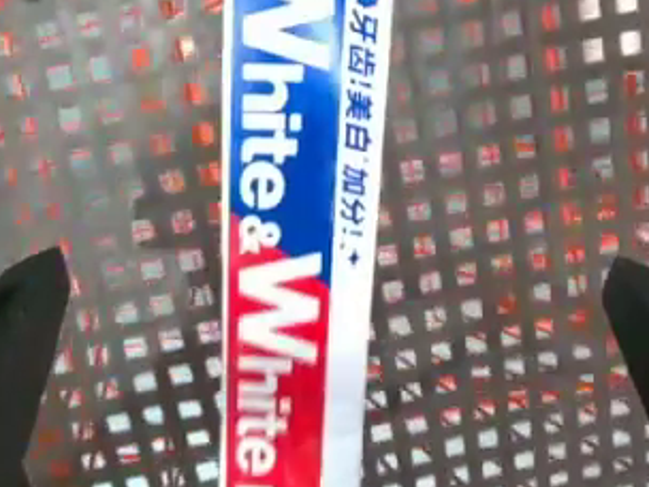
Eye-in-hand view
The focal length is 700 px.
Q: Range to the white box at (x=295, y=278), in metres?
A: I'd estimate 0.158 m.
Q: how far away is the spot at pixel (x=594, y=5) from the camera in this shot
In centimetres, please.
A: 20.1 cm from the camera.
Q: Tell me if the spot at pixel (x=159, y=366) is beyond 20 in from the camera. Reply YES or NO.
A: NO
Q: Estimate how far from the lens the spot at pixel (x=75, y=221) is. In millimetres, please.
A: Somewhere near 196 mm.
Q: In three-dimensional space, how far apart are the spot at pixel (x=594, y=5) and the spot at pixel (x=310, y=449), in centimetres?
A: 14.3 cm or so.
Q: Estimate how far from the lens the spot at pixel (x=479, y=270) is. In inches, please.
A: Approximately 8.4 in.
